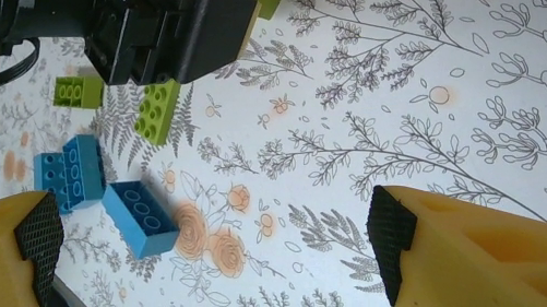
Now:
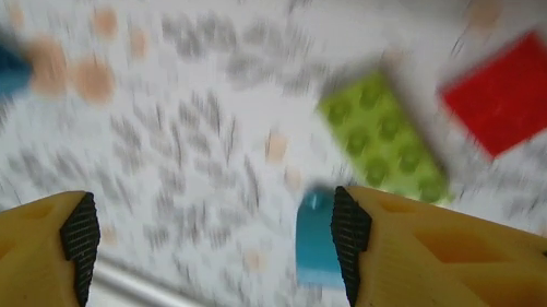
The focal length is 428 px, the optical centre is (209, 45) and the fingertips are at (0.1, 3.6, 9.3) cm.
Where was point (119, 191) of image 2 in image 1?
out of view
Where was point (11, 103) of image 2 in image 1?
[158, 257]
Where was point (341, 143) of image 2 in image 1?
out of view
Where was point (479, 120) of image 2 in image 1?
out of view
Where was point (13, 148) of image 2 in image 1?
[156, 301]
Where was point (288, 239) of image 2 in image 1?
out of view
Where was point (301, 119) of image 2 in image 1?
out of view
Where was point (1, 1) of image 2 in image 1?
[160, 164]
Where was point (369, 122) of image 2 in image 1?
out of view
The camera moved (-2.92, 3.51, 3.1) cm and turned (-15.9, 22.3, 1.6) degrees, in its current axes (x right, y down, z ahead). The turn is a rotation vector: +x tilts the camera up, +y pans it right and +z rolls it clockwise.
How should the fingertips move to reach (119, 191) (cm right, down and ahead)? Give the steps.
Match in image 1: out of view, so can't triangulate
Depth by eye ≈ 26.9 cm
Right of the camera = (x − centre x) × depth ÷ focal length = (119 − 209) × 26.9 ÷ 428 = -5.7 cm
Down from the camera = (y − centre y) × depth ÷ focal length = (191 − 45) × 26.9 ÷ 428 = 9.2 cm
From the fingertips = (right, down, depth) − fingertips = (-5.7, 9.2, 26.9) − (0.1, 3.6, 9.3) = (-5.8, 5.6, 17.6) cm
Between the fingers? no
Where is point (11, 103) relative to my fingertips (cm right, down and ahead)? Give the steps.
Match in image 1: (158, 257)
Lens distortion: small
Without the rotation = (158, 257) rotated by (15.9, -22.3, -1.6) degrees = (-10, 143)
Disparity in y = 143 − 103 = 40 px
Pixels from centre = 143 − 45 = 98 px
Depth = (focal length × move down − pixels from centre × move ahead) ÷ disparity = (428 × 3.51 − 98 × 3.1) ÷ 40 = (1502.28 − 303.8) ÷ 40 = 1198.48 ÷ 40 = 30.0 cm
Right of the camera = (x − centre x) × depth ÷ focal length = (11 − 209) × 30.0 ÷ 428 = -13.9 cm
Down from the camera = (y − centre y) × depth ÷ focal length = (103 − 45) × 30.0 ÷ 428 = 4.1 cm
From the fingertips = (right, down, depth) − fingertips = (-13.9, 4.1, 30.0) − (0.1, 3.6, 9.3) = (-14.0, 0.5, 20.7) cm
Between the fingers? no
